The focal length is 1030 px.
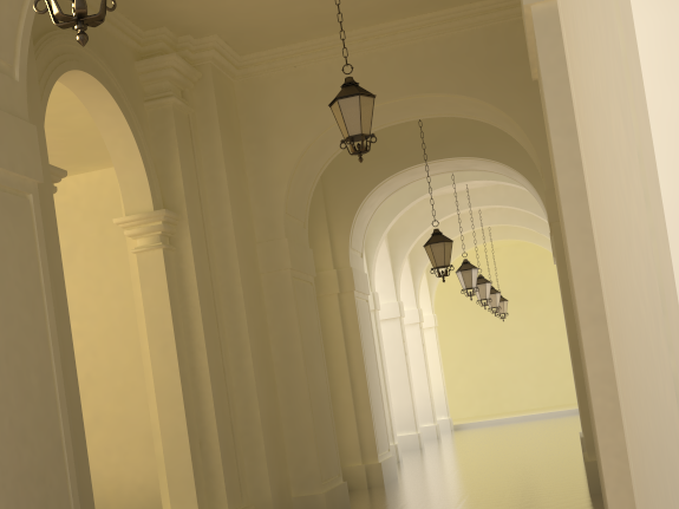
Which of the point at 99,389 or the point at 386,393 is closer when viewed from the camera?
the point at 99,389

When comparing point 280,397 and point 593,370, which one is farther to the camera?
point 280,397

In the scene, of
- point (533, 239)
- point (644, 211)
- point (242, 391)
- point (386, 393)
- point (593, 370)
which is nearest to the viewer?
point (644, 211)

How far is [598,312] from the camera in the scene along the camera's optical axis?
5.26m

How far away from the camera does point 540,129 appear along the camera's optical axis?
1392 centimetres

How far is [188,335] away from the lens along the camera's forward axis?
12806 millimetres

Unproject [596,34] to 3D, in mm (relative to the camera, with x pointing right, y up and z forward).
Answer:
(324, 274, 1346)

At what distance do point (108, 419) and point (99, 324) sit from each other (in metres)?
1.85

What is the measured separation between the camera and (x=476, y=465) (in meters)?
19.8

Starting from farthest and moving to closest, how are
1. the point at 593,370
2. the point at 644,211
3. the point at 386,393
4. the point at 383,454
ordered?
the point at 386,393, the point at 383,454, the point at 593,370, the point at 644,211

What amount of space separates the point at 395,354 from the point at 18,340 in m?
21.2

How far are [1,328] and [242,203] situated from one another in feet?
25.3

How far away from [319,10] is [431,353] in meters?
22.8

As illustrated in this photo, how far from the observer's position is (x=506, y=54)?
14.1m

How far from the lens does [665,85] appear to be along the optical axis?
2.96 feet

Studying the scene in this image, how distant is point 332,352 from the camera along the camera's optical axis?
18695 millimetres

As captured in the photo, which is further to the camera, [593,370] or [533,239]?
[533,239]

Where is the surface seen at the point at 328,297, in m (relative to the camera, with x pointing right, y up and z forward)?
(-0.20, -0.79, 18.81)

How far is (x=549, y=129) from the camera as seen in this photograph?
545 cm

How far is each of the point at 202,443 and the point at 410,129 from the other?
8309 millimetres

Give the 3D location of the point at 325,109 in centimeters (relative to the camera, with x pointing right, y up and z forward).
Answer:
(-20, 199, 1457)

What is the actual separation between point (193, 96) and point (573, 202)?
9.34 meters

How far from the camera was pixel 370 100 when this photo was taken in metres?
10.7
